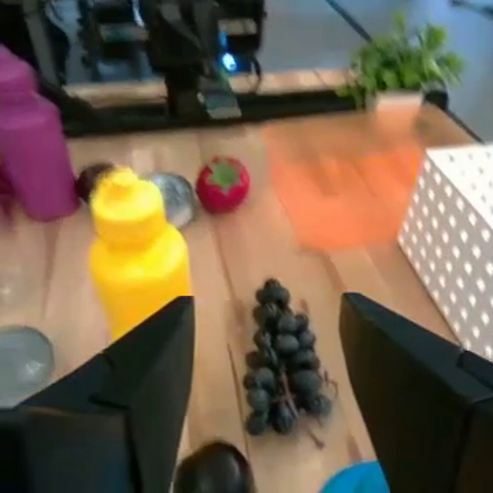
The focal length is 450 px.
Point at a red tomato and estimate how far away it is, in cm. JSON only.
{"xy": [223, 178], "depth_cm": 52.0}
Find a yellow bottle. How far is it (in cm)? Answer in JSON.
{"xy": [137, 255], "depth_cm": 30.3}
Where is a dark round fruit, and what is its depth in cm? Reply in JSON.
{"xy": [286, 344], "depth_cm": 37.1}
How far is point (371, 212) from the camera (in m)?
0.555
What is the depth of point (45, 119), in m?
0.476
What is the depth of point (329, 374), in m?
0.395
